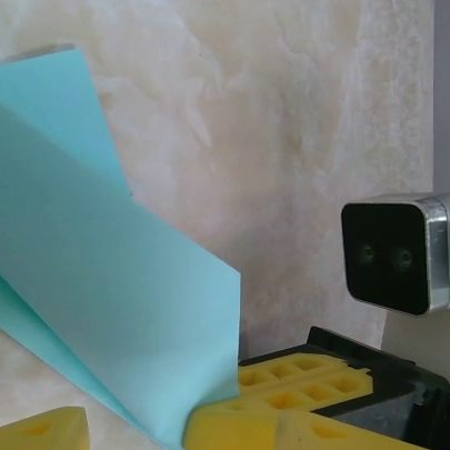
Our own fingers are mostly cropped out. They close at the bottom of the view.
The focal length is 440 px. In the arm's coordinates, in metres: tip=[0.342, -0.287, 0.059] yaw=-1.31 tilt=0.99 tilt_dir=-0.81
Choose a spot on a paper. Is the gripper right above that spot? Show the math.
Paper: at (55, 246)
Spot straight below the gripper: (56, 390)
Error right in the picture ≈ -0.007 m
Error up in the picture ≈ 0.040 m
Picture right, in the arm's axes = (cos(yaw), sin(yaw)) = (cos(-1.31), sin(-1.31)) = (0.258, -0.966)
Picture up, in the arm's axes = (-sin(yaw), cos(yaw)) = (0.966, 0.258)
Move = error right × picture right + error up × picture up = -0.007 × (0.258, -0.966) + 0.040 × (0.966, 0.258) = (0.037, 0.017) m
Goal = tip + move = (0.342, -0.287) + (0.037, 0.017) = (0.379, -0.270) m
Length of the move = √(0.037² + 0.017²) = 0.041 m
Lined up (within 0.02 m)? 0.041 ≥ 0.02, so no
